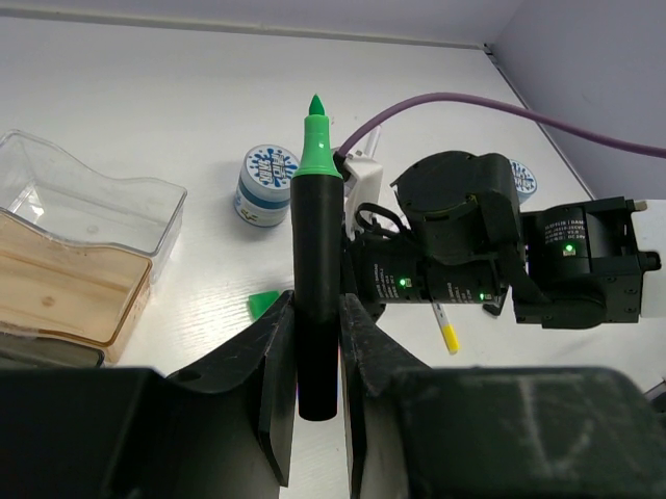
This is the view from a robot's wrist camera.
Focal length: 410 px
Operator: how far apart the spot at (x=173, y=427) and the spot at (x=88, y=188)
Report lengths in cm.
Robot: ~43.6 centimeters.
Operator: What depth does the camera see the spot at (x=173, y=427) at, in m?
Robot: ~0.035 meters.
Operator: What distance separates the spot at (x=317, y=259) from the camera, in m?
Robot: ~0.120 meters.
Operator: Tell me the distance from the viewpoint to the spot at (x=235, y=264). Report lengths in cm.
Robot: ~43.6 centimeters.
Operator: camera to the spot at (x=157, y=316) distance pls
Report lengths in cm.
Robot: ~38.3 centimeters.
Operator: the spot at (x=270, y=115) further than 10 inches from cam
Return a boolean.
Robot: True
